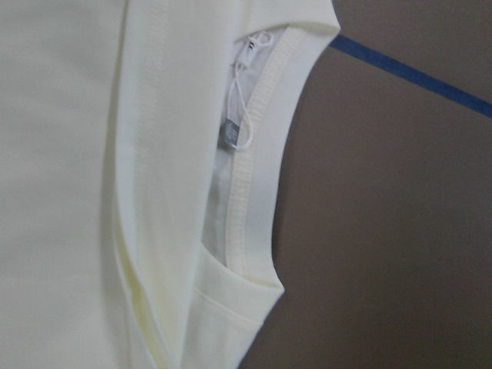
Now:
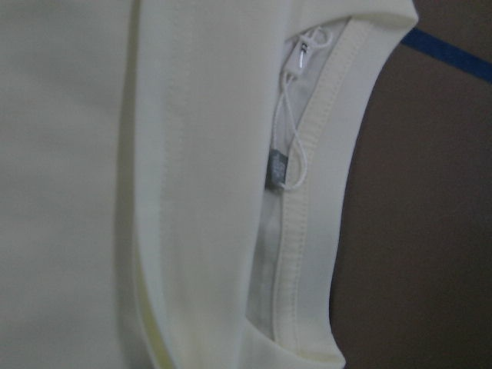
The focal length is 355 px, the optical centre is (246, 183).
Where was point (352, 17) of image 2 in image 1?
[289, 25]
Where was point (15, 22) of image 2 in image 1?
[43, 20]
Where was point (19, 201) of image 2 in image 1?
[38, 142]
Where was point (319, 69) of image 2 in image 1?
[263, 62]
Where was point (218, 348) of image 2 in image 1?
[180, 266]
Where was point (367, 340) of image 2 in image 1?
[304, 276]
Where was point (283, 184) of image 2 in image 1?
[234, 145]
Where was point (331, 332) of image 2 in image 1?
[273, 265]
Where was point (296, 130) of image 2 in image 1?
[245, 107]
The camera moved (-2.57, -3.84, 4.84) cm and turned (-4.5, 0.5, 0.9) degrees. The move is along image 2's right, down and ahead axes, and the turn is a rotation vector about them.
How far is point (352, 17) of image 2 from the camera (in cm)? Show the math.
Same point in image 1: (289, 25)
Lens distortion: small
Corrected for the turn = (289, 25) rotated by (4.5, -0.5, -0.9) degrees = (285, -10)
Disparity in x = 285 − 352 = -67 px
Pixels from centre = 285 − 246 = 39 px
Depth = (focal length × move right − pixels from centre × move ahead) / disparity = (355 × (-2.57) − 39 × 4.84) / (-67) = (-912.35 − 188.76) / (-67) = -1101.11 / (-67) = 16.4 cm
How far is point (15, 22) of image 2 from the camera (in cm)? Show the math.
Same point in image 1: (43, 20)
Lens distortion: small
Corrected for the turn = (43, 20) rotated by (4.5, -0.5, -0.9) degrees = (28, -13)
Disparity in y = -13 − 22 = -35 px
Pixels from centre = -13 − 183 = -196 px
Depth = (focal length × move down − pixels from centre × move ahead) / disparity = (355 × (-3.84) − (-196) × 4.84) / (-35) = (-1363.2 − (-948.64)) / (-35) = -414.56 / (-35) = 11.8 cm
